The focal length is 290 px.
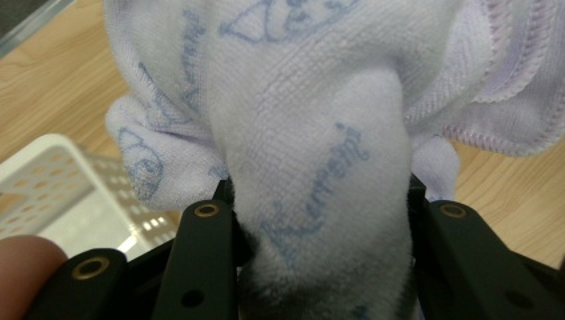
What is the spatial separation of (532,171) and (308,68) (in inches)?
12.18

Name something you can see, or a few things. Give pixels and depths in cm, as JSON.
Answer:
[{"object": "towel", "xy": [320, 120], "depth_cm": 5.8}]

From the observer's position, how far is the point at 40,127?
284mm

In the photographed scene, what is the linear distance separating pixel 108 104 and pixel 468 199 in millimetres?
354

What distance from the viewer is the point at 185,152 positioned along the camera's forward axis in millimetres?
100

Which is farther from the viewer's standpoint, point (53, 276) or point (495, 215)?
point (495, 215)

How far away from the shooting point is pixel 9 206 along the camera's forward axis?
0.217 metres

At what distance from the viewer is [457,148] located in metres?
0.269

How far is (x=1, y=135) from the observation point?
0.284 m

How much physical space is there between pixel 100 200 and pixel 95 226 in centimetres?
2.4

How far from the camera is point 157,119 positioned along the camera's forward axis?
0.319ft

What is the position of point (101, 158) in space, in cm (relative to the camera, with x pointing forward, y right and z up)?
(23.7, -14.9, 0.2)

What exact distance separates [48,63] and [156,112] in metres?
0.288

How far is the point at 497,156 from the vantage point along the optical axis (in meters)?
0.268

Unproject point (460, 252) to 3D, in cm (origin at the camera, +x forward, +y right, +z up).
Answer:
(5.8, 3.6, -1.9)

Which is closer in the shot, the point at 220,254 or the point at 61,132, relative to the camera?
the point at 220,254

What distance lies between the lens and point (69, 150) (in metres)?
0.197

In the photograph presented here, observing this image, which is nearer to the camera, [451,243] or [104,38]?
[451,243]
